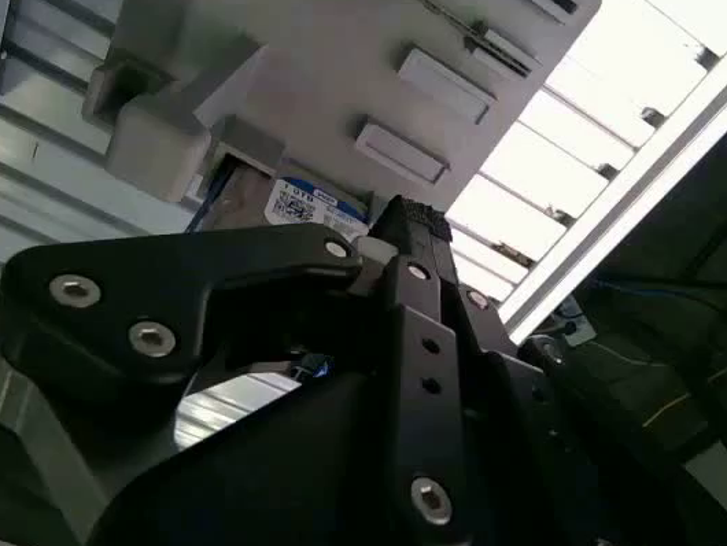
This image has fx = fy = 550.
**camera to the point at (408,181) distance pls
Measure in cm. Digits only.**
33.5

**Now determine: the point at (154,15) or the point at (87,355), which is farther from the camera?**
point at (154,15)

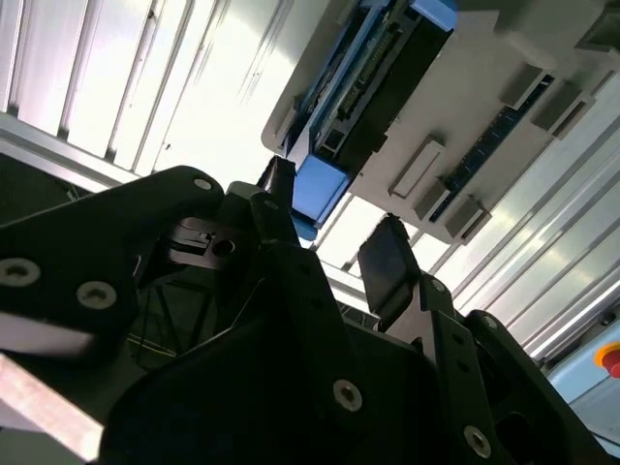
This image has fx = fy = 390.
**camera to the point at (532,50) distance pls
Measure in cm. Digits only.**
15.6

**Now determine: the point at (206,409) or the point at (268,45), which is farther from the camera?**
point at (268,45)

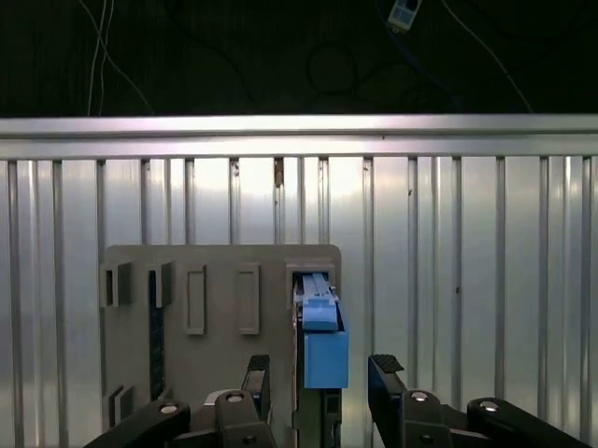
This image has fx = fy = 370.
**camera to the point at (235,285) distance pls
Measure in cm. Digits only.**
32.3

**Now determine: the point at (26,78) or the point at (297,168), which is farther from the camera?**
point at (26,78)

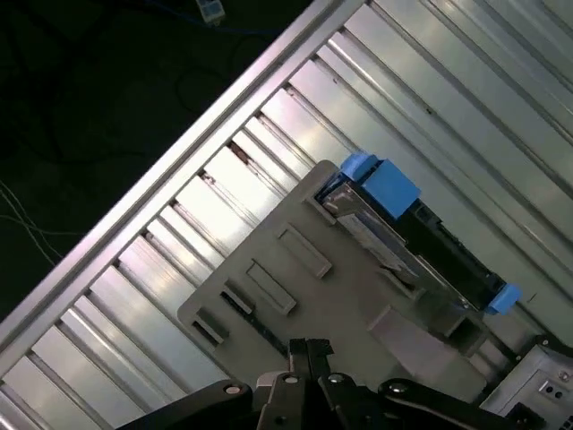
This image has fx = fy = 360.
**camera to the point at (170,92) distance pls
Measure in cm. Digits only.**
116.8

